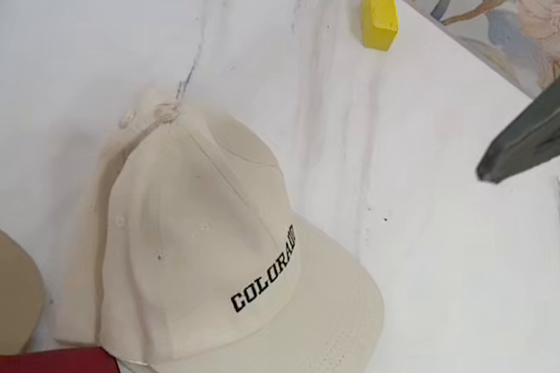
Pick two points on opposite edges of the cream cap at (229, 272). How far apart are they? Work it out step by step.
Actual span ≈ 23.2 cm
Opposite edges: (92, 197), (372, 351)
Span in the image = sqrt((372 - 92)^2 + (351 - 197)^2) = 320 px
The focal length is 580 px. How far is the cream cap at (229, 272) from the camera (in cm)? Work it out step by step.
Depth = focal length * actual span / span in the image = 580 * 23.2 / 320 = 42.0 cm
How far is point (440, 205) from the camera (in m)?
0.582
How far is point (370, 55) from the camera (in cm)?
64.3
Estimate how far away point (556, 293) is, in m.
0.580
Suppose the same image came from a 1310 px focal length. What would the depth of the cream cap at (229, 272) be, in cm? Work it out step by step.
Depth = focal length * actual span / span in the image = 1310 * 23.2 / 320 = 95.0 cm
